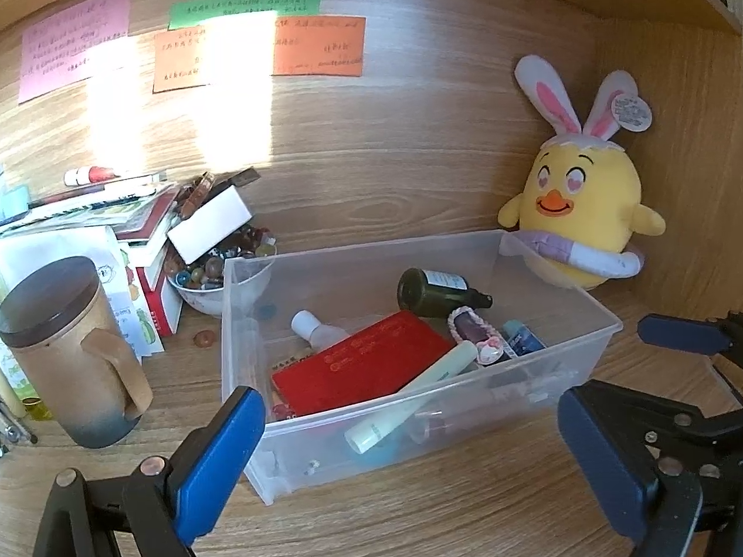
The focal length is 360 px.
Operator: If the yellow plush chick were pulled directly toward the dark green bottle at (436,292), would it move to the right or left in the image?
Robot: Left
Operator: Would a small pan to the left move the yellow plush chick closer to the edge of the picture?
Robot: Yes
Operator: Would an on-camera flash light the small white-capped bottle at (310,321) more strongly than the pale green tube?
Robot: No
Operator: Sliding the small white-capped bottle at (310,321) away from the dark green bottle at (436,292)? Push it right or left, as the camera sees it?
Robot: Left
Operator: Compared with the pale green tube, does the yellow plush chick need the focus ring turned more toward minimum focus?
Robot: No
